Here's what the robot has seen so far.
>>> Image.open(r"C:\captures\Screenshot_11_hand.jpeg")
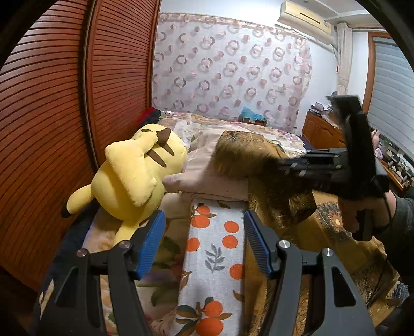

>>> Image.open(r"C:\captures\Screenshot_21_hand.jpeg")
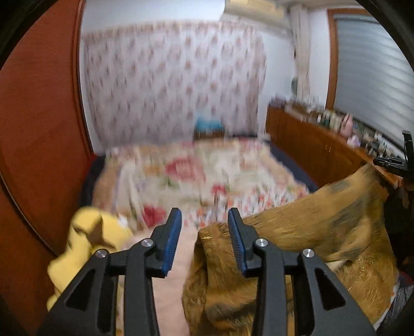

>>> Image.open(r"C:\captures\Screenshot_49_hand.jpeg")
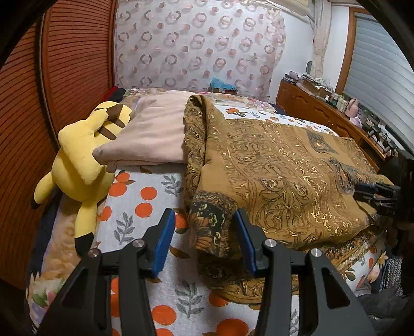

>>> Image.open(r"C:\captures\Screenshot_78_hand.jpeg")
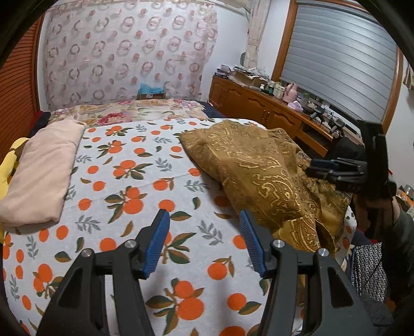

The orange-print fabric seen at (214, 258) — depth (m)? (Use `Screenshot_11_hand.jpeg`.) I'd say 0.16 meters.
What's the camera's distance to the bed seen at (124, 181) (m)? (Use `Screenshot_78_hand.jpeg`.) The bed seen at (124, 181) sits about 0.22 meters away.
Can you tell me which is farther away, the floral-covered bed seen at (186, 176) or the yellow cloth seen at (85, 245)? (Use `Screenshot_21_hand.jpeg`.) It's the floral-covered bed.
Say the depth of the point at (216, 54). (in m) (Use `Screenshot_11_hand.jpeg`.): 1.63 meters from the camera.
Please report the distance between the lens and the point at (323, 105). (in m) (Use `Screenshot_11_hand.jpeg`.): 1.60 meters from the camera.
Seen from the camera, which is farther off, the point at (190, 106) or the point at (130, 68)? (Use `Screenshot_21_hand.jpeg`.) The more distant is the point at (190, 106).
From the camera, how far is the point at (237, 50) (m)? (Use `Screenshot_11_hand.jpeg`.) Approximately 1.58 meters.
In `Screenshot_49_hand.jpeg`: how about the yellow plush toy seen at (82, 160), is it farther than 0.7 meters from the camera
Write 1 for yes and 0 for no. 0
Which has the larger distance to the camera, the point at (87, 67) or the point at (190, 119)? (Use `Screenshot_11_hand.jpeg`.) The point at (190, 119) is deeper.
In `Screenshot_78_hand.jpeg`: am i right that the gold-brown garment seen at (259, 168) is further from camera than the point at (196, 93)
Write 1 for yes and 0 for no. 0
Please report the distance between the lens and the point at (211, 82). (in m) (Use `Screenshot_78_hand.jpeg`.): Approximately 2.12 meters.
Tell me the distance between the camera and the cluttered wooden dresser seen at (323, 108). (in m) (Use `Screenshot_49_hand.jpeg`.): 1.25 meters or so.
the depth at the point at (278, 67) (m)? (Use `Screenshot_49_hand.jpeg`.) 1.76 meters, roughly.
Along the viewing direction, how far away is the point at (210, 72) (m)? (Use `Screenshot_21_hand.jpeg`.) It's 1.63 meters away.
